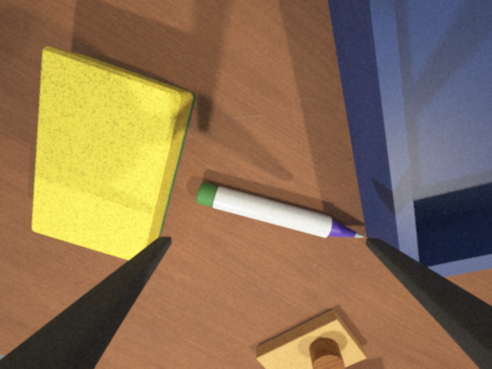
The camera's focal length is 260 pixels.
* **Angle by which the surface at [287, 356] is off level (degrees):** 0
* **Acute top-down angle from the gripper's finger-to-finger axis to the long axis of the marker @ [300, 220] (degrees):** 15
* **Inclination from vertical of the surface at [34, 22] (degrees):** 90
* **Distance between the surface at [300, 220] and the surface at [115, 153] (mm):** 119
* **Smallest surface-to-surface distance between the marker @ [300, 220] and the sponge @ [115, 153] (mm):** 19
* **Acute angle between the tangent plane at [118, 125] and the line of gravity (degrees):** 90
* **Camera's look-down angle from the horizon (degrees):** 71
